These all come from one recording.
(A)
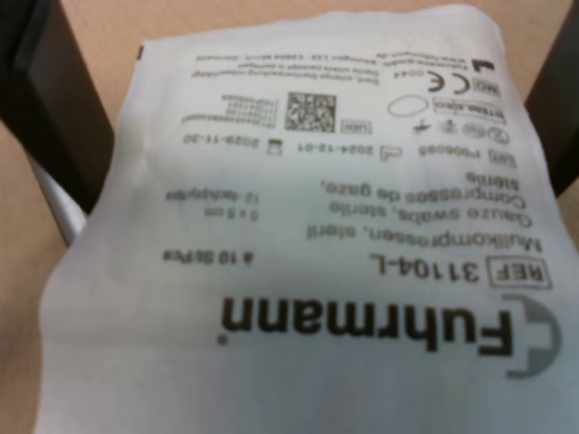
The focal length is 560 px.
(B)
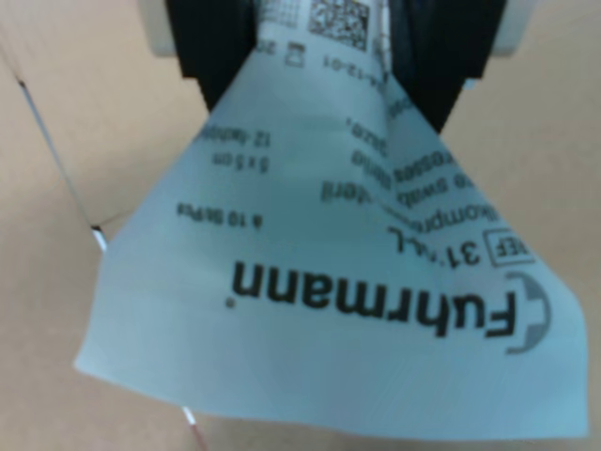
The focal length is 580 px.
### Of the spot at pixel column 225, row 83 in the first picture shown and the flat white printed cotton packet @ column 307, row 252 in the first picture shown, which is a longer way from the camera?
spot at pixel column 225, row 83 in the first picture shown

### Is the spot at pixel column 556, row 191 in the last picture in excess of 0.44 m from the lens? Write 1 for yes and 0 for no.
0

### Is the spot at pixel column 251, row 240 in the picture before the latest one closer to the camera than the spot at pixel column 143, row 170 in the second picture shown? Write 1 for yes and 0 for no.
1

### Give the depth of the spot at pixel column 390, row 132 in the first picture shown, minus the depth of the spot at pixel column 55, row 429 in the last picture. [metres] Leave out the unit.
-0.053

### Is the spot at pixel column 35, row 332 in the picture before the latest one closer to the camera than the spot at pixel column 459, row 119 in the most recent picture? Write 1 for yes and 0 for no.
1

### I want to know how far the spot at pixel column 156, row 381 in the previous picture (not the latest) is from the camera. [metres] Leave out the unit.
0.069

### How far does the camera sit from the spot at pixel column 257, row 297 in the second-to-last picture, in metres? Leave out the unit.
0.071

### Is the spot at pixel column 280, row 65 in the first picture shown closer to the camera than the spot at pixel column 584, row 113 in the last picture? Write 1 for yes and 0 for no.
1

